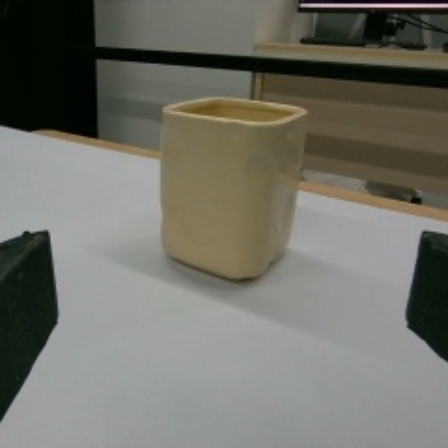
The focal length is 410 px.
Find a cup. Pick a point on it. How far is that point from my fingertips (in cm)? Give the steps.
Where the fingertips would meet: pixel (227, 247), depth: about 11.2 cm
Cup: pixel (232, 139), depth: about 23.3 cm
Forward = object depth - fingertip depth = 23.3 - 11.2 = 12.1 cm
Right of the fingertips: about 1.2 cm
Down from the fingertips: about -5.5 cm
Straight-line distance = sqrt(forward^2 + right^2 + down^2) = sqrt(12.1^2 + 1.2^2 + (-5.5)^2) = 13.3 cm
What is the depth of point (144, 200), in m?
0.408
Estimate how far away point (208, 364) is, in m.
0.208
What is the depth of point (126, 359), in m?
0.210
